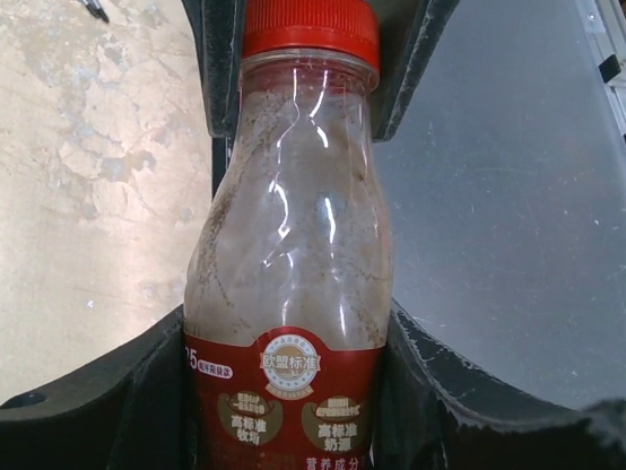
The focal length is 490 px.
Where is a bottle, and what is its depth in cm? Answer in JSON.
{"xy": [292, 260], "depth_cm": 10.3}
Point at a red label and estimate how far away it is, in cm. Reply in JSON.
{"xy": [281, 412], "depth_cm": 9.9}
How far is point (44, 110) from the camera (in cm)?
43.8
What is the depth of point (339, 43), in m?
0.114
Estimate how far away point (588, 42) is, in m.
0.693
